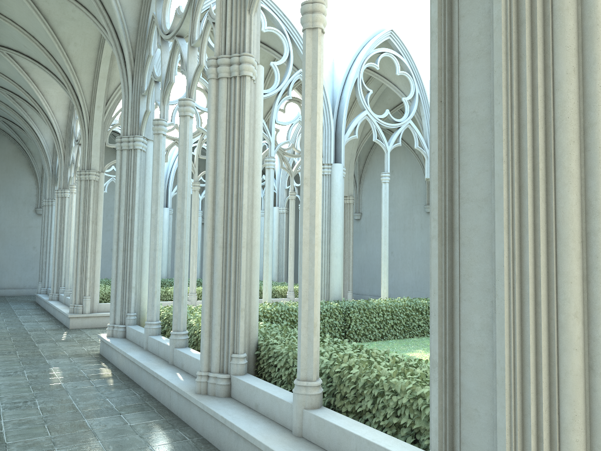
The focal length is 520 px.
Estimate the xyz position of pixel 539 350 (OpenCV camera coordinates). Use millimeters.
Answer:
(1087, 568, 2372)

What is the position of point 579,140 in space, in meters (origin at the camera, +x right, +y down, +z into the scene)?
(1.30, -0.39, 2.42)

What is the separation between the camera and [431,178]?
294 cm

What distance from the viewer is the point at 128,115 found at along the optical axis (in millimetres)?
9853

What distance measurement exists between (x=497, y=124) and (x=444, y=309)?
0.98m

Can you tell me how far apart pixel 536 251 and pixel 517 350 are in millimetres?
461

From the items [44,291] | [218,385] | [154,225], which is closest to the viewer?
[218,385]

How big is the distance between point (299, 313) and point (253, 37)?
3258 millimetres

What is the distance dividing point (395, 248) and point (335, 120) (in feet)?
35.0

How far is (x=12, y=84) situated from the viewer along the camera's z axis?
17081mm

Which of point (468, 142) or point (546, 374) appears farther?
point (468, 142)

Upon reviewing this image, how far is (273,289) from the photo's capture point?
1708 cm

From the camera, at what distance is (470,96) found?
2734 millimetres

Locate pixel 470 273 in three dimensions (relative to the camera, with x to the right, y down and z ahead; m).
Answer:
(0.87, 0.25, 2.68)

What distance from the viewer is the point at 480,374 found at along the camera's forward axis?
8.50 ft

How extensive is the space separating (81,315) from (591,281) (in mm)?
12979

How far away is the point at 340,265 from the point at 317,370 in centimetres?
758

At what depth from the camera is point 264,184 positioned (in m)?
23.6

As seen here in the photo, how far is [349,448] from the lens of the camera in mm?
3734

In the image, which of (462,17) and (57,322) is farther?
(57,322)

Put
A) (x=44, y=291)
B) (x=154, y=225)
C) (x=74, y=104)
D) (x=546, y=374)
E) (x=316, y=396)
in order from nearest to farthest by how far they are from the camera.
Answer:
1. (x=546, y=374)
2. (x=316, y=396)
3. (x=154, y=225)
4. (x=74, y=104)
5. (x=44, y=291)

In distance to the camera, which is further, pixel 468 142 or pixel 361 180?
pixel 361 180

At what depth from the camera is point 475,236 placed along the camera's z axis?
266 cm
